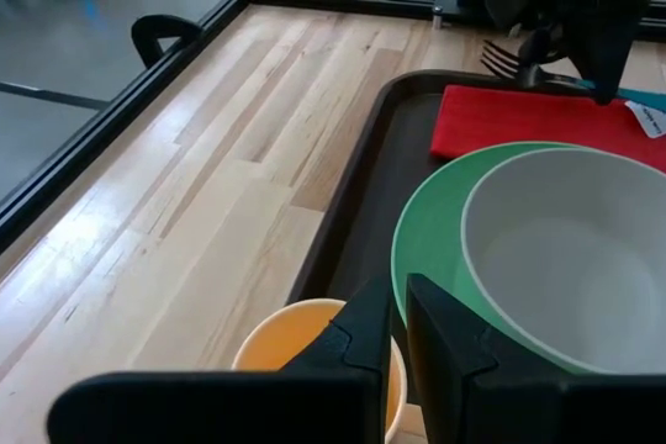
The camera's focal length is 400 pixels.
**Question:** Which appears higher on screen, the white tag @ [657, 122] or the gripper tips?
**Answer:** the white tag @ [657, 122]

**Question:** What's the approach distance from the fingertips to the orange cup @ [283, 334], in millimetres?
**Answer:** about 89 millimetres

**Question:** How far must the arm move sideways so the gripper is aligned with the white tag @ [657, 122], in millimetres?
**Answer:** 276 millimetres right

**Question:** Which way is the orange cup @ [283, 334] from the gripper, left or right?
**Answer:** left

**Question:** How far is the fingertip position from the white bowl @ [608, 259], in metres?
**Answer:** about 0.265 metres

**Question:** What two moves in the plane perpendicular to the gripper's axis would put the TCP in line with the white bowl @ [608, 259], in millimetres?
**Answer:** 176 millimetres right, then 75 millimetres down

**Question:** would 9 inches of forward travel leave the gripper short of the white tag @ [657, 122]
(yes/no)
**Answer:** yes

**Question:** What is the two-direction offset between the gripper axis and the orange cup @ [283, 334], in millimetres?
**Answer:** 57 millimetres left, then 76 millimetres down

